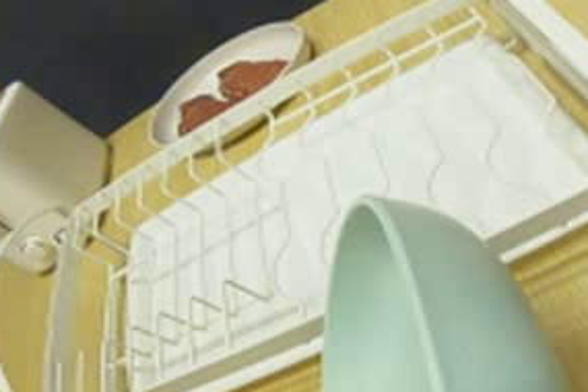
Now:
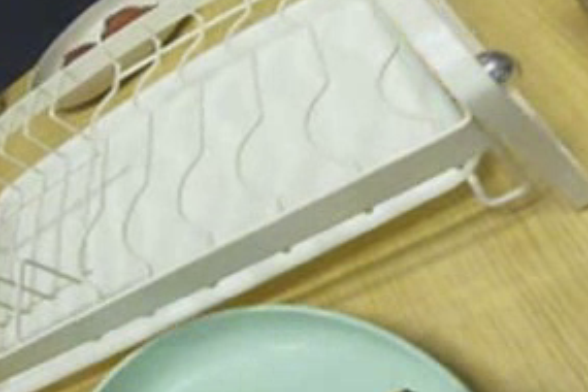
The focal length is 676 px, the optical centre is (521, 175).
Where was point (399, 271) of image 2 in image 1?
[563, 278]
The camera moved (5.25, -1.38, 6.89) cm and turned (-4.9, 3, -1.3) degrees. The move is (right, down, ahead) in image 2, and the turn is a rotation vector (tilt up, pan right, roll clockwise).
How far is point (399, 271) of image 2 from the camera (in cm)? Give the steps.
Same point in image 1: (563, 278)
Lens distortion: too large to triangulate
Depth ≈ 27.5 cm
